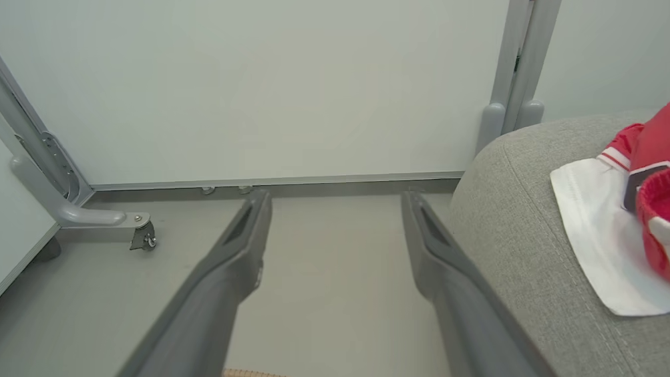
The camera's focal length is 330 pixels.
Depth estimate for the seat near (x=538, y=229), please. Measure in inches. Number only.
10.7
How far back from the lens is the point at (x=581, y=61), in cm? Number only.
53.6
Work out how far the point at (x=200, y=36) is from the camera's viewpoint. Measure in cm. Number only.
54.3
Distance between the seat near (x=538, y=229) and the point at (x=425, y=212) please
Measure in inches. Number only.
8.8
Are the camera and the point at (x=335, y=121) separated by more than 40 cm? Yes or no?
yes
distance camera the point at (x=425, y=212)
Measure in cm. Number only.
10.0
